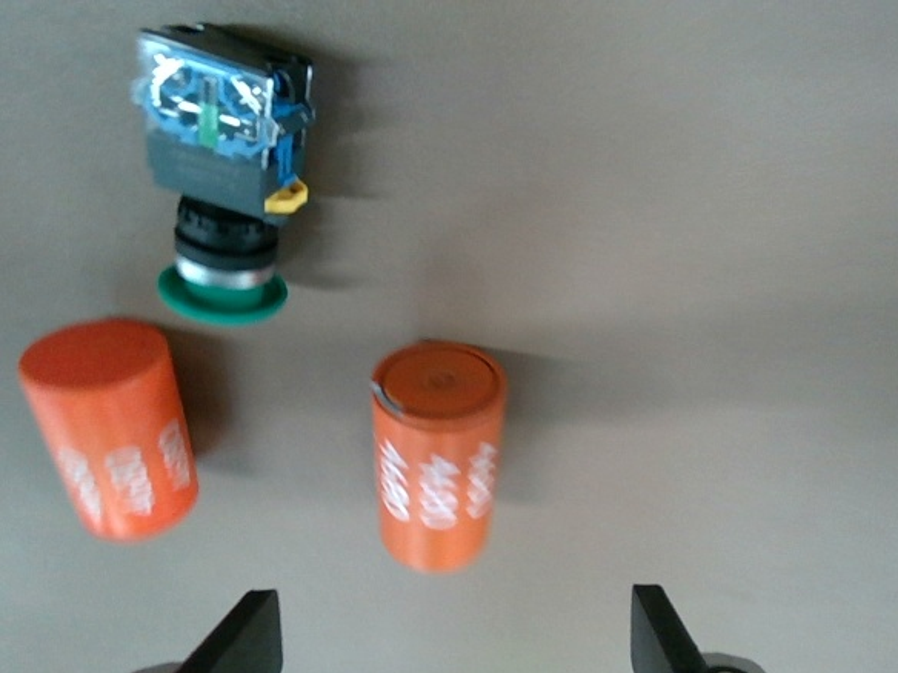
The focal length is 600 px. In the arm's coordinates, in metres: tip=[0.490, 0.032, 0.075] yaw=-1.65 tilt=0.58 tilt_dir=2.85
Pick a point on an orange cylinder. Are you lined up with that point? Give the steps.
Orange cylinder: at (97, 380)
Spot straight below the gripper: (484, 472)
Error right in the picture ≈ -0.135 m
Error up in the picture ≈ 0.027 m
Picture right, in the arm's axes = (cos(yaw), sin(yaw)) = (cos(-1.65), sin(-1.65)) = (-0.079, -0.997)
Picture up, in the arm's axes = (-sin(yaw), cos(yaw)) = (0.997, -0.079)
Move = error right × picture right + error up × picture up = -0.135 × (-0.079, -0.997) + 0.027 × (0.997, -0.079) = (0.038, 0.132) m
Goal = tip + move = (0.490, 0.032) + (0.038, 0.132) = (0.528, 0.164) m
Distance to move = √(0.038² + 0.132²) = 0.137 m
Lined up (within 0.02 m)? 0.137 ≥ 0.02, so no
